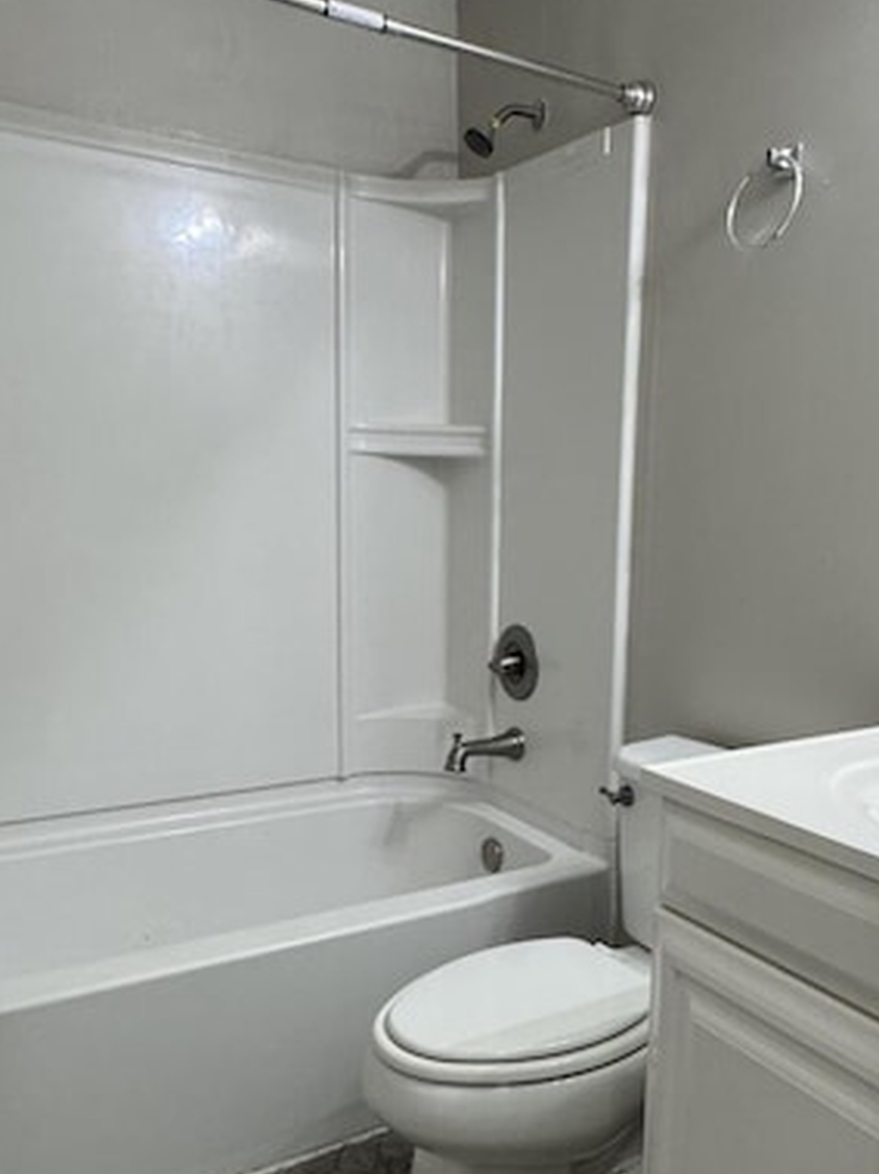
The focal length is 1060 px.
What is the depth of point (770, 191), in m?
1.685
